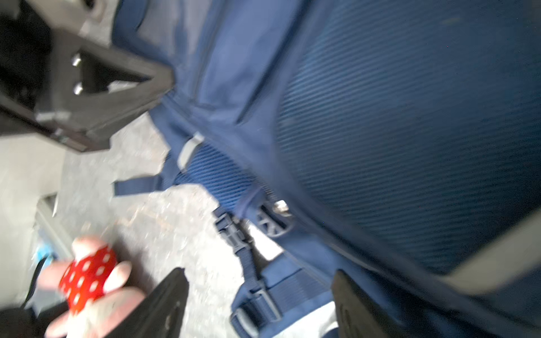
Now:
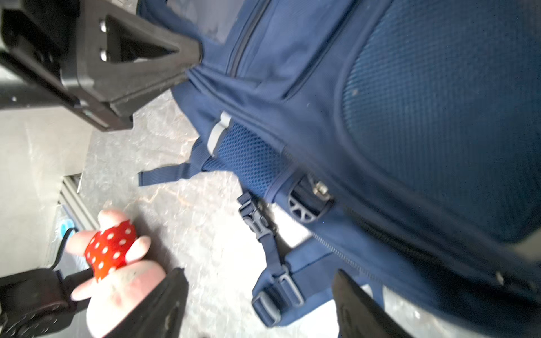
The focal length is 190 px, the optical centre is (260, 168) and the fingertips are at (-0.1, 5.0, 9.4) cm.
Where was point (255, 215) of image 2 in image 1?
[230, 229]
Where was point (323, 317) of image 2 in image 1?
[301, 331]
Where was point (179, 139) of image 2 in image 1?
[156, 159]
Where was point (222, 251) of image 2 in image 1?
[205, 275]
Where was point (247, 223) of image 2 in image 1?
[223, 237]
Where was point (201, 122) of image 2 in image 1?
[173, 137]
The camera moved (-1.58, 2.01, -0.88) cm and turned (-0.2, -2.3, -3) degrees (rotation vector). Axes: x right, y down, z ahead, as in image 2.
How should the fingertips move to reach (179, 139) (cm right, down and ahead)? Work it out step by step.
In image 1: (156, 159)
Lens distortion: small, but non-square pixels can throw off triangulation
Estimated depth ≈ 30.2 cm
Right of the camera ≈ -13.0 cm
Down from the camera ≈ -4.3 cm
Offset = (right, down, depth) − fingertips = (-13.0, -4.3, 30.2) − (-0.1, 5.0, 9.4) = (-12.9, -9.3, 20.8) cm
Between the fingers? no
